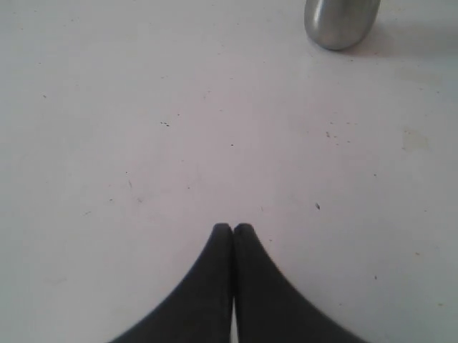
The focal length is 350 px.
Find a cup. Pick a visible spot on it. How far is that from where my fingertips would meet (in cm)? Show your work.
Where the fingertips would meet: pixel (232, 249), depth ≈ 12.0 cm
Cup: pixel (342, 21), depth ≈ 36.1 cm
Ahead = object depth - fingertip depth = 36.1 - 12.0 = 24.1 cm
Right of the fingertips ≈ 11.5 cm
Down from the fingertips ≈ -16.8 cm
Distance = √(ahead² + right² + down²) = √(24.1² + 11.5² + (-16.8)²) = 31.5 cm
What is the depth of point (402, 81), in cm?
37.2
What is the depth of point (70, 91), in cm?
35.0
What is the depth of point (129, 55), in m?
0.39
